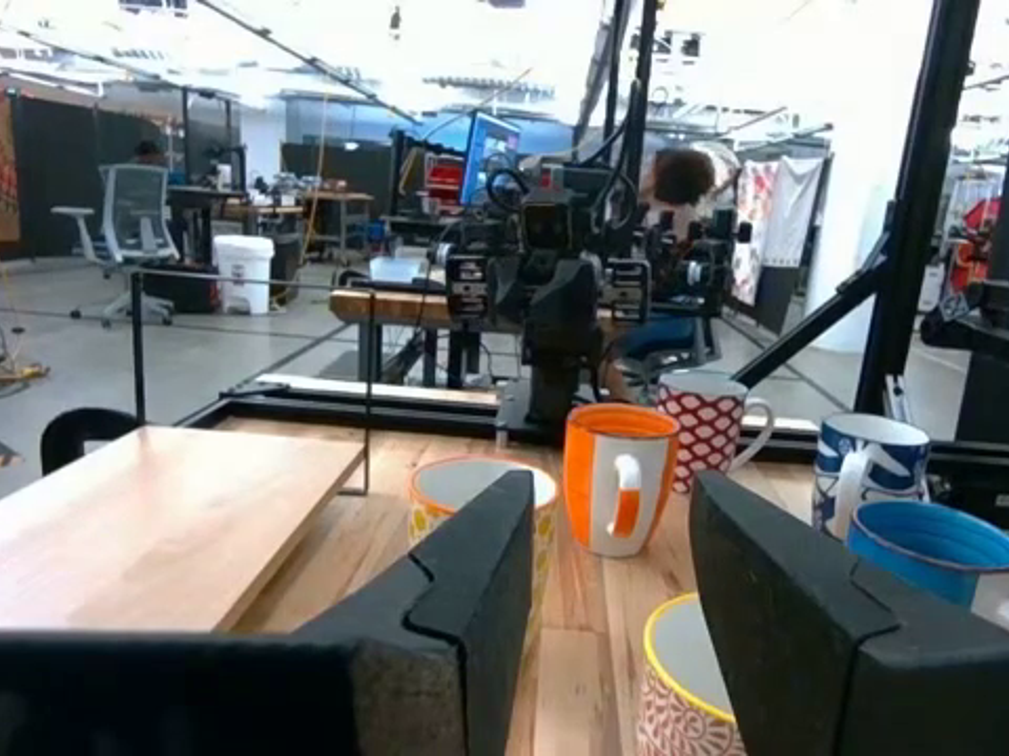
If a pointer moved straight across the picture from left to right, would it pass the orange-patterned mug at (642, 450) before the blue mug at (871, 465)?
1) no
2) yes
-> 2)
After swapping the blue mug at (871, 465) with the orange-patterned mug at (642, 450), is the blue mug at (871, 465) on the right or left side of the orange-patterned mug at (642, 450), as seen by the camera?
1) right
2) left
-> 2)
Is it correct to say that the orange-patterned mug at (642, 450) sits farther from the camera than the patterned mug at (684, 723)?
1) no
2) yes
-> 2)
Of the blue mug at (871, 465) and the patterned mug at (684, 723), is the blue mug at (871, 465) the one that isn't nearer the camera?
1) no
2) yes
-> 2)
